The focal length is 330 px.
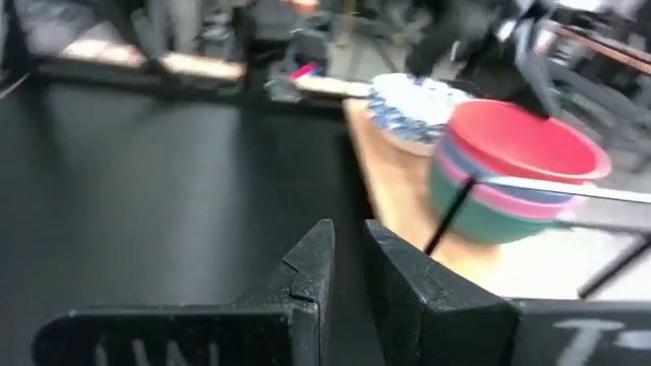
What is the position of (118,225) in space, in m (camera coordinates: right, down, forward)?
(-0.220, 0.043, 0.350)

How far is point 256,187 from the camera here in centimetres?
44.2

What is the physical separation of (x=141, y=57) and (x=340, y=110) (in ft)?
1.179

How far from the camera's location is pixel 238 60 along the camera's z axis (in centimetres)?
57.9

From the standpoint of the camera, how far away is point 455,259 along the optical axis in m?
0.346

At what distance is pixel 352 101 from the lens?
1.981 feet

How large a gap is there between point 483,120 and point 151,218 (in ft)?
1.294

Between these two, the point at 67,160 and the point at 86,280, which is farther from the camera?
the point at 67,160

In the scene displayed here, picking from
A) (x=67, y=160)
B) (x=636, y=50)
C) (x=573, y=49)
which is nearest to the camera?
(x=67, y=160)

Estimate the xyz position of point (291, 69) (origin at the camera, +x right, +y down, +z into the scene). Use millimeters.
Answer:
(-63, -219, 626)

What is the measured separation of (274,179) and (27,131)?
0.334 m

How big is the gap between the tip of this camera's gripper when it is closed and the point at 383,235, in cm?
1.8

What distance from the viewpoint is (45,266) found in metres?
0.298

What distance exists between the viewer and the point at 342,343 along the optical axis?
0.991 feet

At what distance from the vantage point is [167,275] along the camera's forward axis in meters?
0.316

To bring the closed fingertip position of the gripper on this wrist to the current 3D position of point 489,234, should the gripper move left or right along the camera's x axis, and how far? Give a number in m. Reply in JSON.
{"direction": "right", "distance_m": 0.159}

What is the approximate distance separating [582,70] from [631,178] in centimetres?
98.1

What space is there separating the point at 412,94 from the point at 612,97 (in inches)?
116.84

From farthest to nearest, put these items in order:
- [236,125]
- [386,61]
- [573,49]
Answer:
[386,61]
[573,49]
[236,125]

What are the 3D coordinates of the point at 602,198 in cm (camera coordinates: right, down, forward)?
(20.6, 1.0, 24.3)

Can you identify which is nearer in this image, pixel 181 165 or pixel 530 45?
pixel 530 45

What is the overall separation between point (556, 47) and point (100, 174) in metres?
3.712

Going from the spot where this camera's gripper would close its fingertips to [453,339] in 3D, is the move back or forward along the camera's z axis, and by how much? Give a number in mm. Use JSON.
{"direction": "back", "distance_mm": 57}

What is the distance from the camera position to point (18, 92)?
50.5 centimetres

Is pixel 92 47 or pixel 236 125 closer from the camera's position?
pixel 236 125

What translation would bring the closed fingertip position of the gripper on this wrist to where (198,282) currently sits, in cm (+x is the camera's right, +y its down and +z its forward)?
(-13.2, 7.5, 20.9)

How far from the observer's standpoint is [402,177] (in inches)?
17.31
